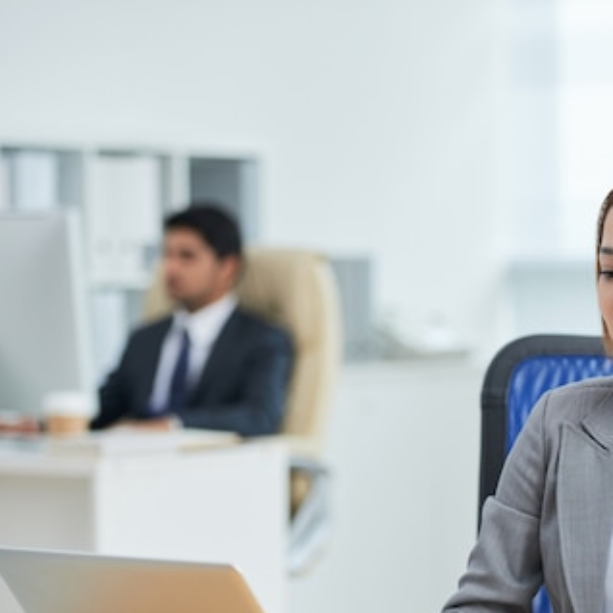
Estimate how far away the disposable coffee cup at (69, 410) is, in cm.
591.9
